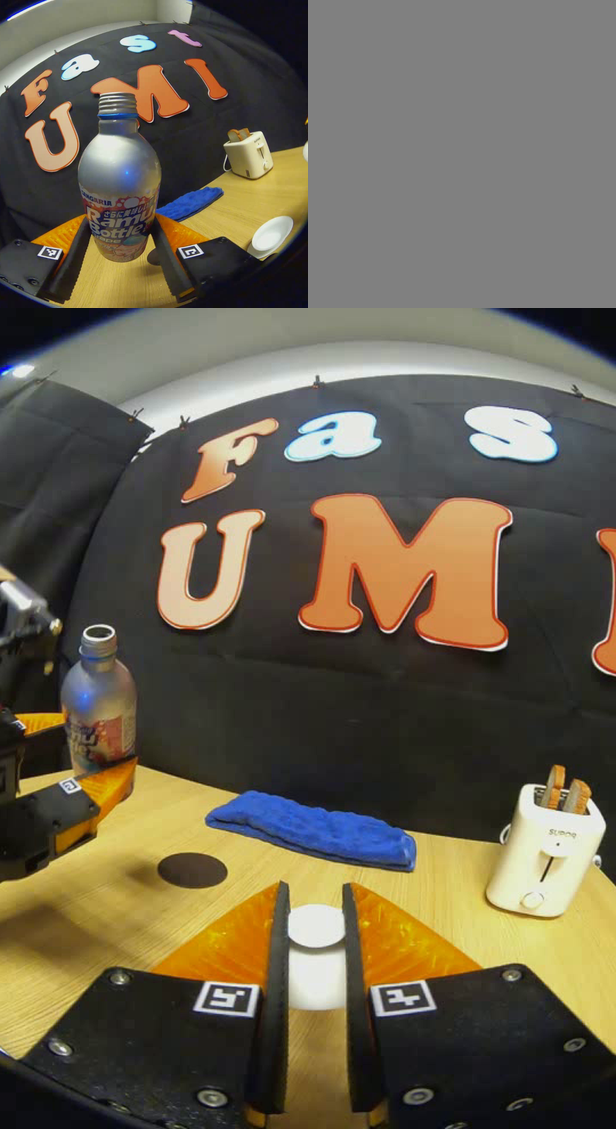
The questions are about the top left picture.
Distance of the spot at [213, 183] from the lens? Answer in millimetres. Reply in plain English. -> From the lens, the spot at [213, 183] is about 582 mm away.
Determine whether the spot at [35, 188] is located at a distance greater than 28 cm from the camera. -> yes
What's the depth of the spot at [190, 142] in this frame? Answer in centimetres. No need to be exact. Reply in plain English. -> The distance from the camera to the spot at [190, 142] is 58 cm.
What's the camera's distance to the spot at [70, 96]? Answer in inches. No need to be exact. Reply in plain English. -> In camera coordinates, the spot at [70, 96] has a depth of 20 in.
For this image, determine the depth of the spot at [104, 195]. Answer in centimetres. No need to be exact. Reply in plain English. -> The distance between the lens and the spot at [104, 195] is 8 cm.
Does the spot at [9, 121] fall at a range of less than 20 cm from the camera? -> no
